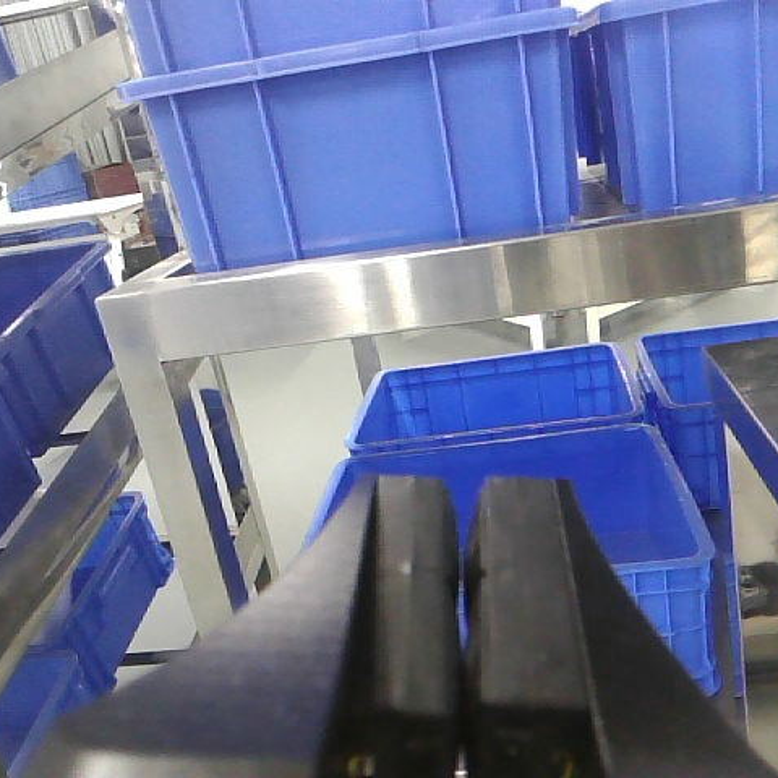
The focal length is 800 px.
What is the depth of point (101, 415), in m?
1.02
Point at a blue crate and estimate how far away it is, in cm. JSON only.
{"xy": [443, 128], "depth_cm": 61.1}
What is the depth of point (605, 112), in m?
0.73
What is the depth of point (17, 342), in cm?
98.8
